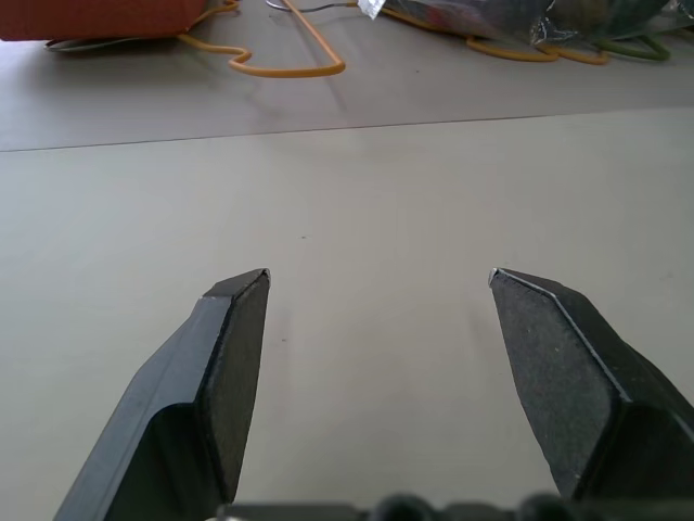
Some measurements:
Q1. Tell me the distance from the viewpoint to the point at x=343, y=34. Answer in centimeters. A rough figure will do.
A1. Somewhere near 33 cm.

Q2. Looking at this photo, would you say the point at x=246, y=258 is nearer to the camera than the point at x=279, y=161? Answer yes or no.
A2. Yes.

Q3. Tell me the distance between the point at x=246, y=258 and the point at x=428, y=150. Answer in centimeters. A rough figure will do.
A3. approx 11 cm

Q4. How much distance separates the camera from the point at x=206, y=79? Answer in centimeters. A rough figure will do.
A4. The camera is 26 cm from the point at x=206, y=79.

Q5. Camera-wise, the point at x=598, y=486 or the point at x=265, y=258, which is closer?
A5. Pretty sure it's the point at x=598, y=486.

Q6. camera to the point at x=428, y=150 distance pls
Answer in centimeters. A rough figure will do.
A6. About 21 cm.

